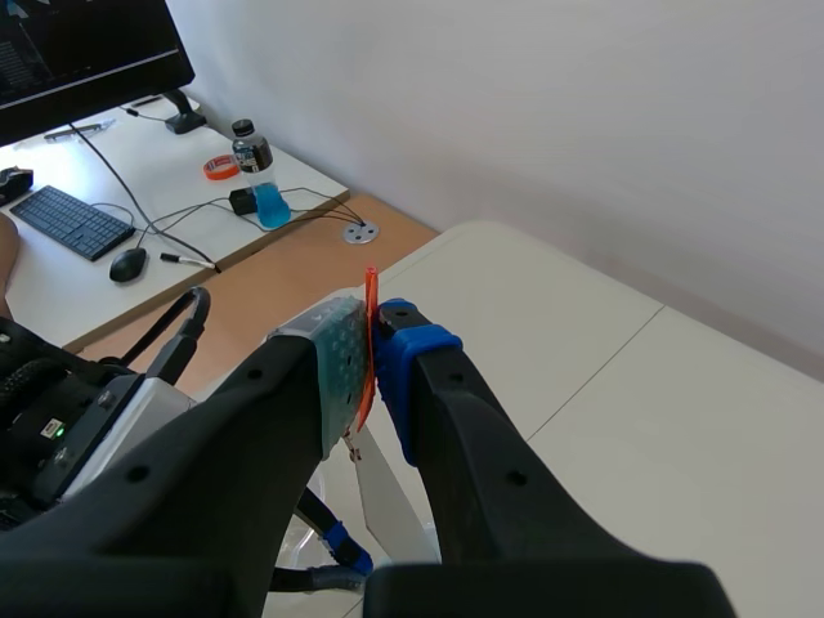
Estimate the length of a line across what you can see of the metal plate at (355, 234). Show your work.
Real span ≈ 7.5 cm
Edges: (344, 237), (378, 228)
Span in pixels = √((378 - 344)² + (237 - 228)²) = 35 px
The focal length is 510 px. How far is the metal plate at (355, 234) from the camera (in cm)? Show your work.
Distance = focal length × real span / span in pixels = 510 × 7.5 / 35 = 109.3 cm
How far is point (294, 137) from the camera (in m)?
1.271
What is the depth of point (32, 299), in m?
0.991
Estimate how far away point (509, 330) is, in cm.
53.5
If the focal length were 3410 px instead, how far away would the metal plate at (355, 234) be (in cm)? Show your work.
Distance = focal length × real span / span in pixels = 3410 × 7.5 / 35 = 730.7 cm
